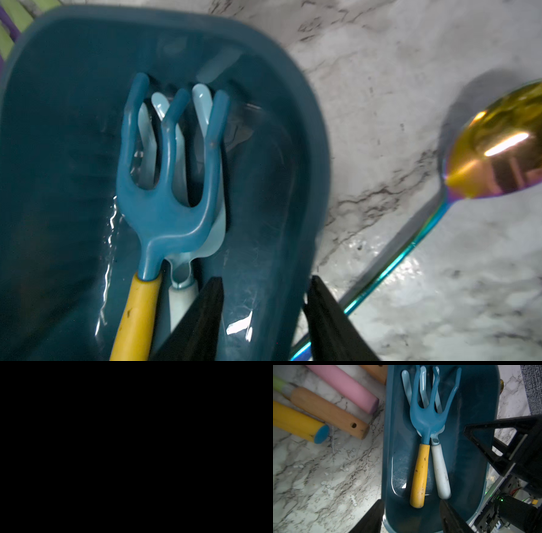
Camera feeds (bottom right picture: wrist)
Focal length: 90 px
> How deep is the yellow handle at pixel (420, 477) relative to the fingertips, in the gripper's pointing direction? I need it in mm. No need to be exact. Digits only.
53
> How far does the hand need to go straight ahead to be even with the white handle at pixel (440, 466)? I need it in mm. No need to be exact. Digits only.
70
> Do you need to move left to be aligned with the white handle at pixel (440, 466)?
No.
